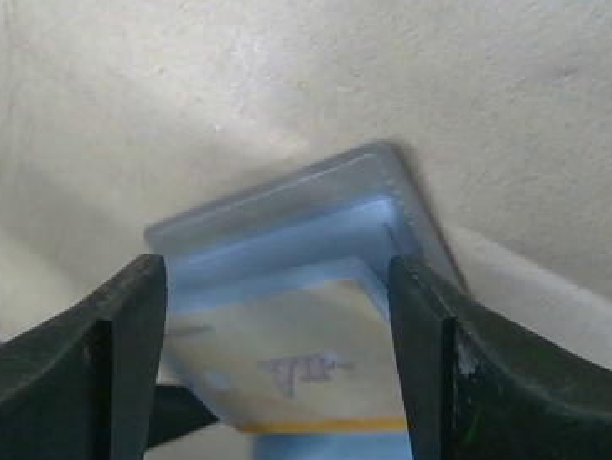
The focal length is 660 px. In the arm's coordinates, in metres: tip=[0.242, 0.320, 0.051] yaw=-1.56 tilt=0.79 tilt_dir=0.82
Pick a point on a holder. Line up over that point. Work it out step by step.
Holder: at (285, 237)
Where the gripper would land: (344, 221)
Offset right in the picture ≈ -0.018 m
Offset up in the picture ≈ -0.010 m
Picture right, in the arm's axes = (cos(yaw), sin(yaw)) = (cos(-1.56), sin(-1.56)) = (0.011, -1.000)
Picture up, in the arm's axes = (-sin(yaw), cos(yaw)) = (1.000, 0.011)
Move = offset right · picture right + offset up · picture up = -0.018 · (0.011, -1.000) + (-0.010) · (1.000, 0.011) = (-0.010, 0.018) m
Target = tip + move = (0.242, 0.320) + (-0.010, 0.018) = (0.232, 0.338) m
Length of the move = √((-0.010)² + 0.018²) = 0.021 m
Already lined up (within 0.02 m)? 0.021 ≥ 0.02, so no
